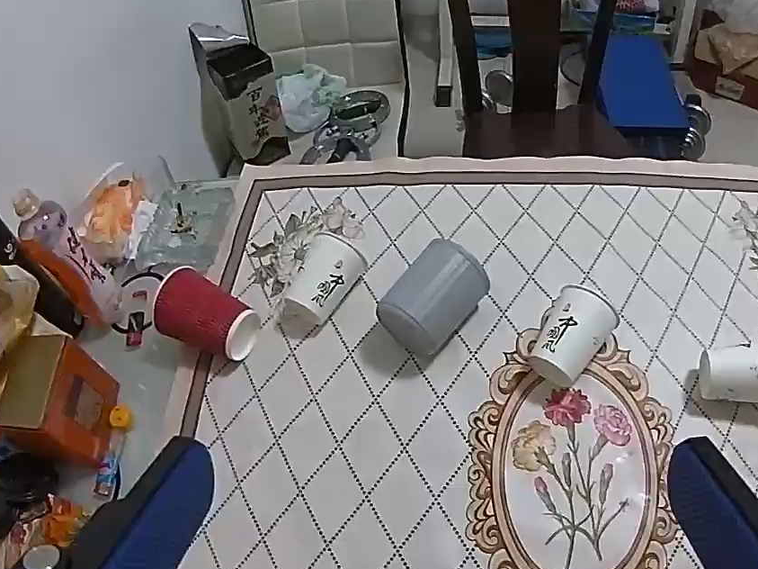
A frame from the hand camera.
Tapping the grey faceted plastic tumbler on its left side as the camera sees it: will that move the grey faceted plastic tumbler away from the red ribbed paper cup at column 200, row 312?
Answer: yes
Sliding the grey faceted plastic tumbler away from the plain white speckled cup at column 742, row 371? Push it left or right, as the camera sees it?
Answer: left
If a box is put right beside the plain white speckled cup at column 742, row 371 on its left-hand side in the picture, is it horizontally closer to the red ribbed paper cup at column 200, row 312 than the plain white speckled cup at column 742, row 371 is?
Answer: yes
